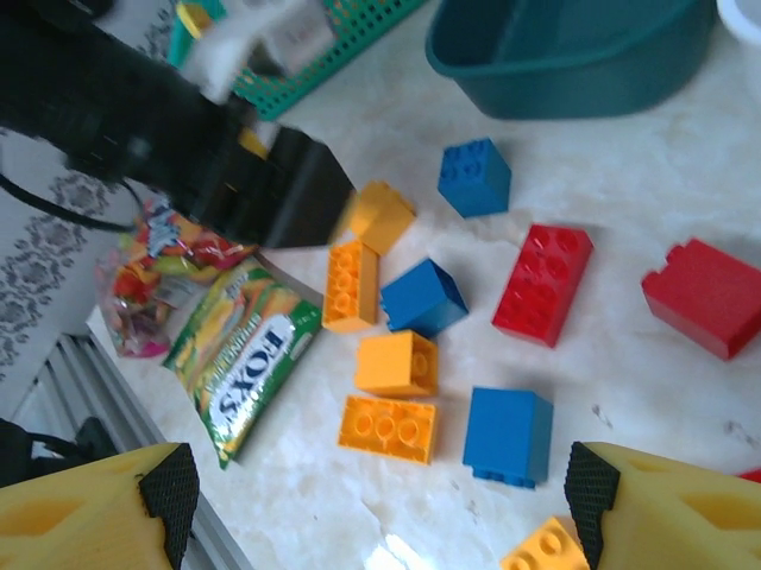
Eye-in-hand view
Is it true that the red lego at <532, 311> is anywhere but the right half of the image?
No
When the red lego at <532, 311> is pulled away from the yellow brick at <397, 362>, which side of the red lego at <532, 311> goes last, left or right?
Left
